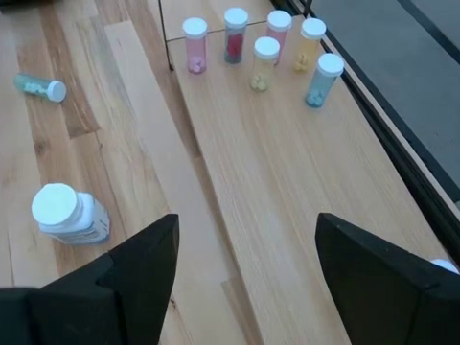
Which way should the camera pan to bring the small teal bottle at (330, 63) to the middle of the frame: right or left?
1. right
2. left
1.
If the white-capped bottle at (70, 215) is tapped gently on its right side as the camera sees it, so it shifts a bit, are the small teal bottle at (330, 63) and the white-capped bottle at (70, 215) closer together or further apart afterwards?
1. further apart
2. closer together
1.
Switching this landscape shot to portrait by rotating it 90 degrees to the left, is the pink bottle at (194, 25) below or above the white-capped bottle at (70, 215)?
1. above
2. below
1.
